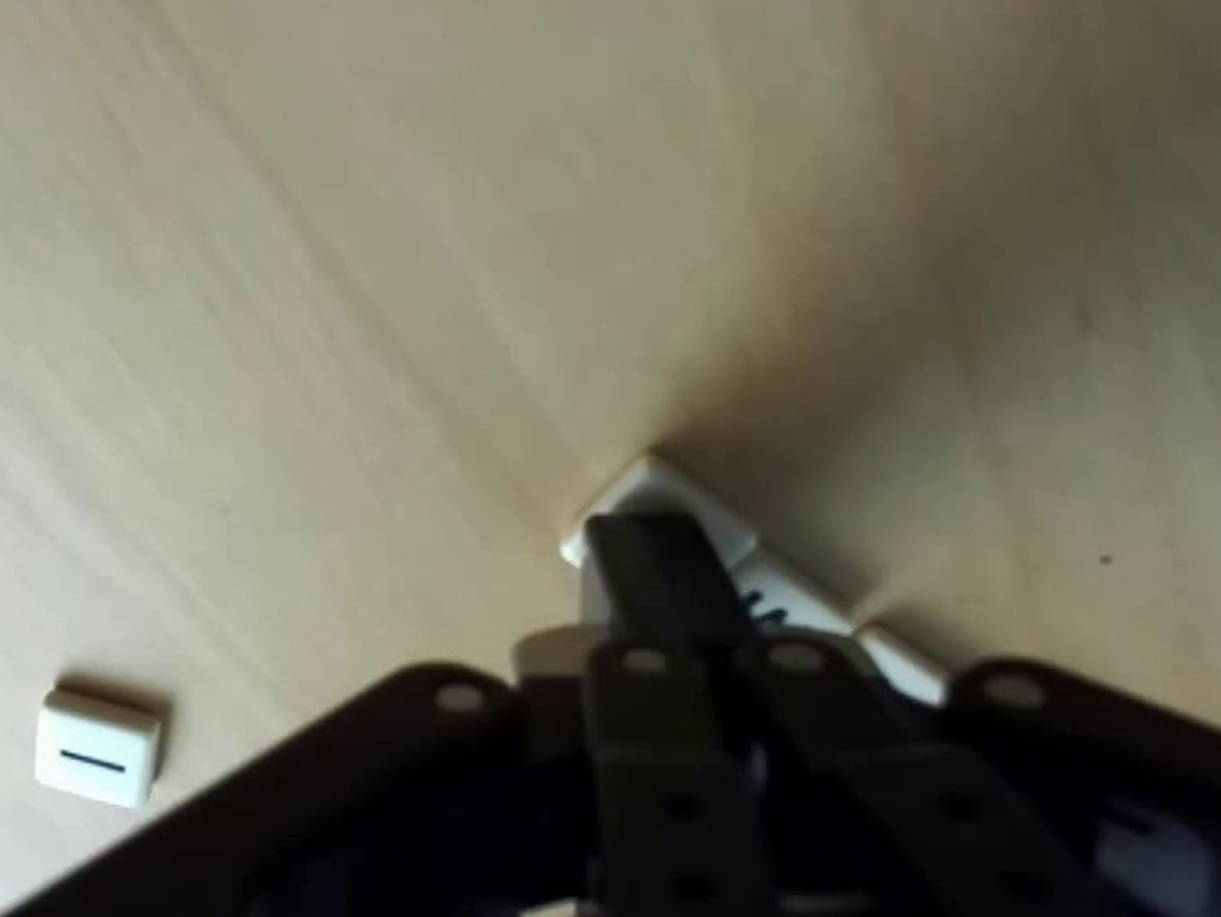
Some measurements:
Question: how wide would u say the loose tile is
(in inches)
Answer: 0.8 inches

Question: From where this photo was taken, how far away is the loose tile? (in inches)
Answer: 8.1 inches

